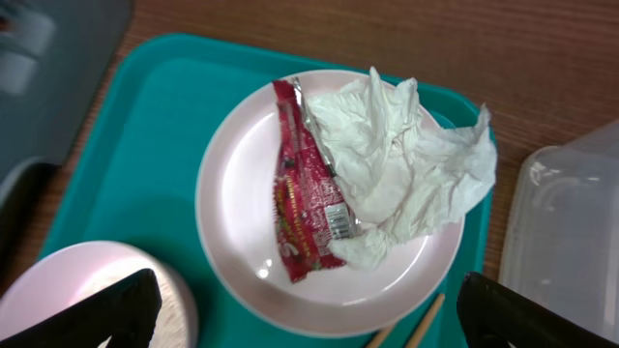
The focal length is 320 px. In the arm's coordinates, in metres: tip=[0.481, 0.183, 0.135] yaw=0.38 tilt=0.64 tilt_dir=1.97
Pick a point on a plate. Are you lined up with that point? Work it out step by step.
Plate: at (237, 222)
Where the gripper would land if it went straight down: (310, 261)
Error right in the image ≈ -0.053 m
Error up in the image ≈ 0.026 m
Image right, in the arm's axes = (cos(yaw), sin(yaw)) = (cos(0.38), sin(0.38)) = (0.929, 0.371)
Image up, in the arm's axes = (-sin(yaw), cos(yaw)) = (-0.371, 0.929)
Move = error right · image right + error up · image up = -0.053 · (0.929, 0.371) + 0.026 · (-0.371, 0.929) = (-0.059, 0.004) m
Goal = tip + move = (0.481, 0.183) + (-0.059, 0.004) = (0.422, 0.187) m
Distance to move = √((-0.059)² + 0.004²) = 0.059 m
Lined up (within 0.02 m)? 0.059 ≥ 0.02, so no
